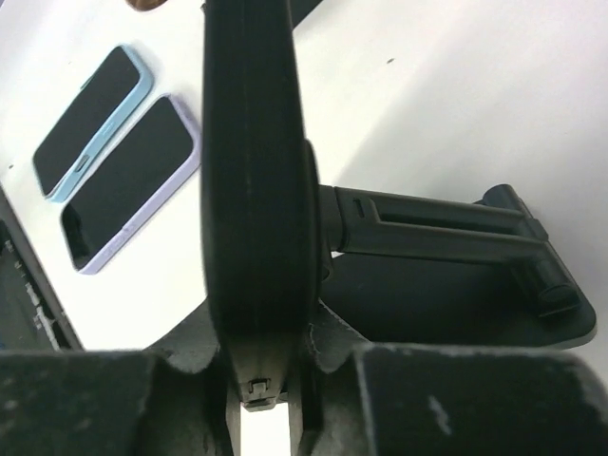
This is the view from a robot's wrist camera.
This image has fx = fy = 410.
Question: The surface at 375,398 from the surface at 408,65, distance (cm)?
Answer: Straight line: 23.3 cm.

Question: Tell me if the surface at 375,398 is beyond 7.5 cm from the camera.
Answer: no

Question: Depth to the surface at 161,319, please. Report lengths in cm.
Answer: It's about 27.3 cm away.

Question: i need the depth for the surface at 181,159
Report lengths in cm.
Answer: Around 28.4 cm.

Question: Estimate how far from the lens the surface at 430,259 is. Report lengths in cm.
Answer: Around 13.5 cm.

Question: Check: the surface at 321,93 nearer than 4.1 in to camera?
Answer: no

